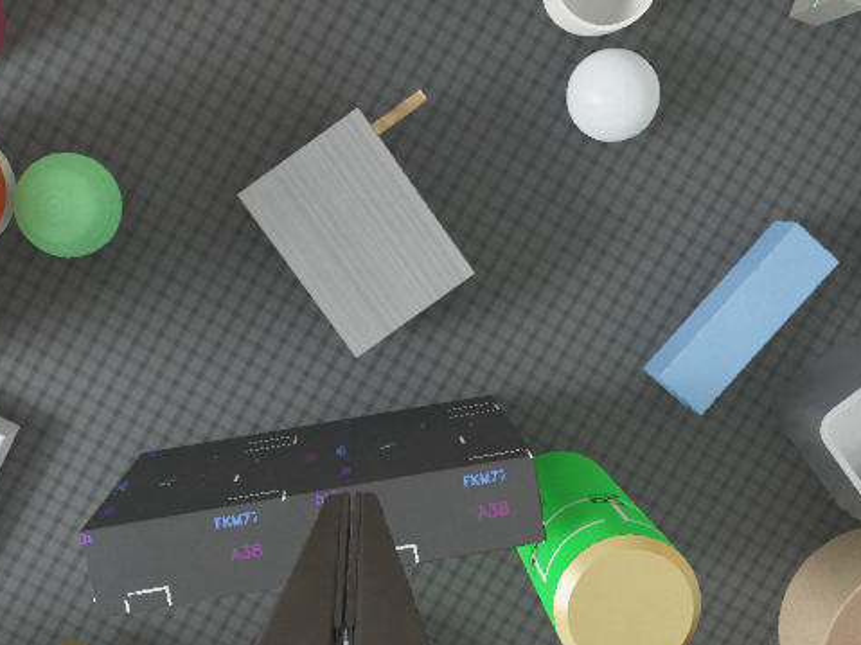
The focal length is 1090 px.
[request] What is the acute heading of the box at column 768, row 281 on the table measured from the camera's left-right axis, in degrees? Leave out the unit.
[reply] 49
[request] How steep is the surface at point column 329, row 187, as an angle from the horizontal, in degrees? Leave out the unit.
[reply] 0
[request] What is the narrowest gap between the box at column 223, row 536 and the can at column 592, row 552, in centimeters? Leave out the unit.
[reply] 0.7
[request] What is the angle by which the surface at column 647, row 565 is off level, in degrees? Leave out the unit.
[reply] 0
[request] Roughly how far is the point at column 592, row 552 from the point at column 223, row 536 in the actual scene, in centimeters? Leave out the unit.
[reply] 13.0
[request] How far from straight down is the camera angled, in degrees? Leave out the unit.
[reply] 8
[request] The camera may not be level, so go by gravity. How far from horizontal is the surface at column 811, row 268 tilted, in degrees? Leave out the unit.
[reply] 0
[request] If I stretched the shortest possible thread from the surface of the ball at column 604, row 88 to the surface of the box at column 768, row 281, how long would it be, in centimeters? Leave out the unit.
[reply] 7.8
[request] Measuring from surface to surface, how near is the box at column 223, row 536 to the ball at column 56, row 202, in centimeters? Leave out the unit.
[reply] 9.4
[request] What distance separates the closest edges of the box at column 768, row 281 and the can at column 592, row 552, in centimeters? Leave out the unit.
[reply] 4.8
